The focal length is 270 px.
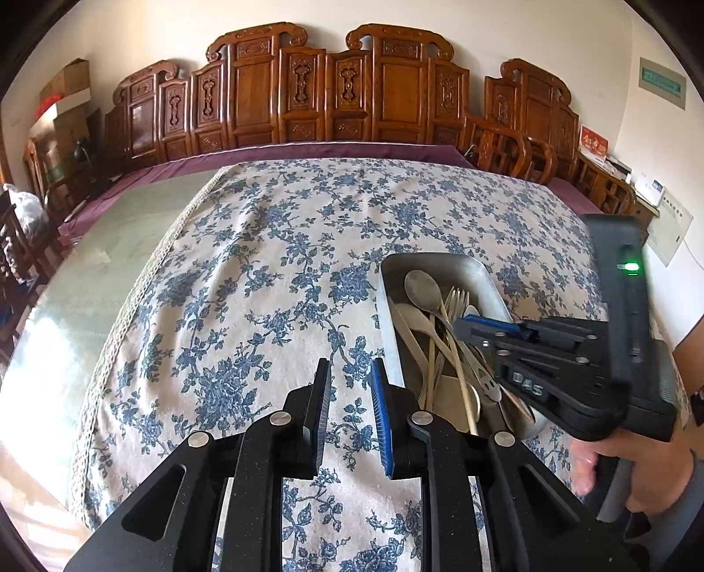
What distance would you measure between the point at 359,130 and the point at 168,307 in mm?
1184

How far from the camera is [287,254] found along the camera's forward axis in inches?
14.23

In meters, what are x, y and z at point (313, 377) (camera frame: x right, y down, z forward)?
(-0.036, 0.073, 0.245)

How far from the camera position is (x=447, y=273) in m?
0.30

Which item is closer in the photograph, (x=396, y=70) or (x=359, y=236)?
(x=359, y=236)

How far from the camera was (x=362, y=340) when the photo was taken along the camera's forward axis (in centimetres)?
27.4

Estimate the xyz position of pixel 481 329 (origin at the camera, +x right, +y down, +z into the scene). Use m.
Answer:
(0.097, 0.022, 0.185)

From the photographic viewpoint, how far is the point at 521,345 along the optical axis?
14.4 cm

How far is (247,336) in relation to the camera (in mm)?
271

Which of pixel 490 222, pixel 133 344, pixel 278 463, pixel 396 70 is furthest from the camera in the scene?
pixel 396 70

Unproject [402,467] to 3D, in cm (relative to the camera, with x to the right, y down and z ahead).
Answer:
(1.5, 4.8, 6.6)

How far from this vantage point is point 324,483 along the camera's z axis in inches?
7.04

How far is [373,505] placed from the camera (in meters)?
0.17

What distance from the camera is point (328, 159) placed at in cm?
61.7

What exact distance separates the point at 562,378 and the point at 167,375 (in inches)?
13.05

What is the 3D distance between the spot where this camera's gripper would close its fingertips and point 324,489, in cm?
12.6

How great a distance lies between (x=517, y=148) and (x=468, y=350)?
0.88m

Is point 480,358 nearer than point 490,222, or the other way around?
point 480,358

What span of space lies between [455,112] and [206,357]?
1.43 meters

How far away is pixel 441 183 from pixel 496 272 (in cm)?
30.1

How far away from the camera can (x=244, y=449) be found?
0.06 meters

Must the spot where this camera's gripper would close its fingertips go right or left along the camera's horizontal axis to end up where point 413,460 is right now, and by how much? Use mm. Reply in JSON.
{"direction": "right", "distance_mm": 18}

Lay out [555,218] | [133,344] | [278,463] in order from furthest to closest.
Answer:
[555,218] → [133,344] → [278,463]

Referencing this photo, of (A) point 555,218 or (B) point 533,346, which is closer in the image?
(B) point 533,346

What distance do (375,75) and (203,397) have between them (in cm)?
137.6

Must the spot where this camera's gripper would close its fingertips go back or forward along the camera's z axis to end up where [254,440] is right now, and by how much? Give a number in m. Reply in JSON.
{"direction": "back", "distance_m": 0.063}

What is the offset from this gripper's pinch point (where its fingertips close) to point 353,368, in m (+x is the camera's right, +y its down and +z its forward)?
(0.002, 0.031, 0.122)
